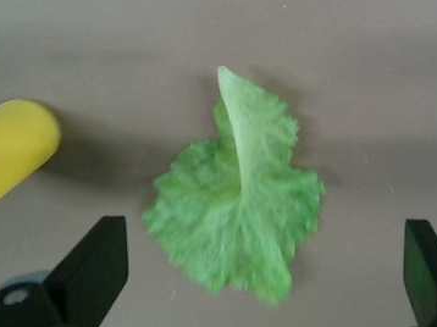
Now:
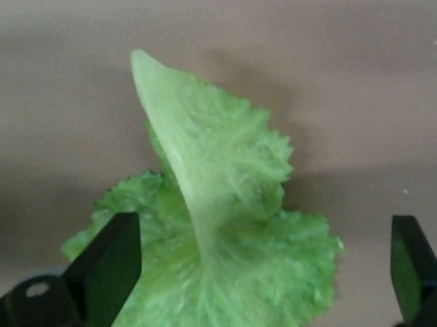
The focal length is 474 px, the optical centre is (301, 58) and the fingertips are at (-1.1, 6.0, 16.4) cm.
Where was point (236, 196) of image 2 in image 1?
[265, 152]
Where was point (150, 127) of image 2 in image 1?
[222, 109]
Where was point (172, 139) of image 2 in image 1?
[235, 115]
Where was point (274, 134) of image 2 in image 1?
[288, 118]
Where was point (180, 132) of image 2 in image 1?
[239, 112]
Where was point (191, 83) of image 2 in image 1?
[247, 85]
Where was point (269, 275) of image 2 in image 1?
[278, 208]
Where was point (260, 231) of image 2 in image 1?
[276, 177]
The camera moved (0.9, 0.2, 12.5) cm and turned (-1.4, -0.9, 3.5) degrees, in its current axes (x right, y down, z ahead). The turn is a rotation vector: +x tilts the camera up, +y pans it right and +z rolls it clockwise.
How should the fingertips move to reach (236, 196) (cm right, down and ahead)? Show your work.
Match in image 1: (265, 152)
Lens distortion: small
With the camera's turn undone = (265, 152) rotated by (1.4, 0.9, -3.5) degrees = (278, 142)
Shift in y = 142 − 196 = -54 px
Pixels from centre = 142 − 58 = 84 px
Depth = (focal length × move down − pixels from centre × move ahead) / shift = (474 × 0.2 − 84 × 12.5) / (-54) = (94.8 − 1050) / (-54) = -955.2 / (-54) = 17.7 cm
Right of the camera = (x − centre x) × depth / focal length = (236 − 301) × 17.7 / 474 = -2.4 cm
Down from the camera = (y − centre y) × depth / focal length = (196 − 58) × 17.7 / 474 = 5.2 cm
Offset = (right, down, depth) − fingertips = (-2.4, 5.2, 17.7) − (-1.1, 6.0, 16.4) = (-1.3, -0.8, 1.3) cm
Would the fingertips close on that exact spot? maybe
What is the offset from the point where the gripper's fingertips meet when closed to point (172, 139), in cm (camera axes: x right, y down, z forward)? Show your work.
Match in image 1: (235, 115)
Lens distortion: small
With the camera's turn undone = (235, 115) rotated by (1.4, 0.9, -3.5) degrees = (246, 107)
Shift in x = 246 − 172 = 74 px
Pixels from centre = 246 − 301 = -55 px
Depth = (focal length × move right − pixels from centre × move ahead) / shift = (474 × 0.9 − (-55) × 12.5) / 74 = (426.6 − (-687.5)) / 74 = 1114.1 / 74 = 15.1 cm
Right of the camera = (x − centre x) × depth / focal length = (172 − 301) × 15.1 / 474 = -4.1 cm
Down from the camera = (y − centre y) × depth / focal length = (139 − 58) × 15.1 / 474 = 2.6 cm
Offset = (right, down, depth) − fingertips = (-4.1, 2.6, 15.1) − (-1.1, 6.0, 16.4) = (-3.0, -3.4, -1.3) cm
Would the fingertips close on that exact spot? no
